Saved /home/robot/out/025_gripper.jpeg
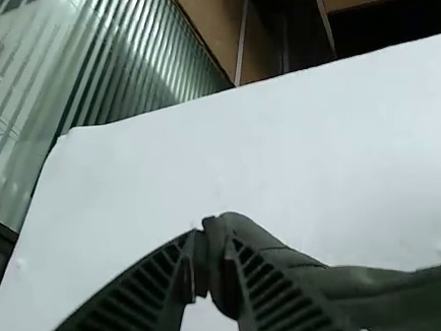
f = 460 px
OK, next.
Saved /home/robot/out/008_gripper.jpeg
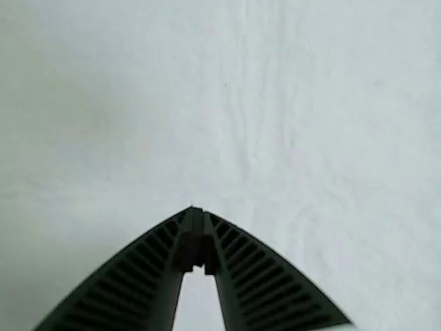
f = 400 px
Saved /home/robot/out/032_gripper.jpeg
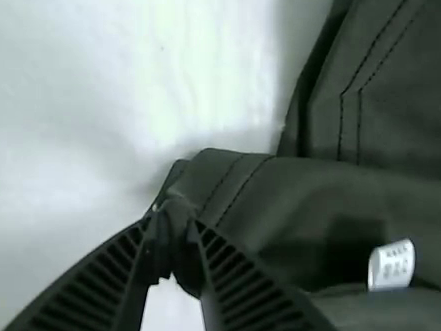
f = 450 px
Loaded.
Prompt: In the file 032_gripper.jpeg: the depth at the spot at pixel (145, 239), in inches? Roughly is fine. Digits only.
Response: 5

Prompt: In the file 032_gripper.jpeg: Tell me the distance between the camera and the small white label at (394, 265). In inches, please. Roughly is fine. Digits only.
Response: 6

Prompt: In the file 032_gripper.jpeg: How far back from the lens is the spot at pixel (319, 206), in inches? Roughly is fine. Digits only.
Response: 6

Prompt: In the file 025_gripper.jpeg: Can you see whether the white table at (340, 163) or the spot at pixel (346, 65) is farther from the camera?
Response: spot at pixel (346, 65)

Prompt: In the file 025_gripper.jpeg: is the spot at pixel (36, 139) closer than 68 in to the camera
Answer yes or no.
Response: Yes.

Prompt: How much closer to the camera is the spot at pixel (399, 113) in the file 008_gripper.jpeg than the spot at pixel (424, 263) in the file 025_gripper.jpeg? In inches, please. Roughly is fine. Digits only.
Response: 8

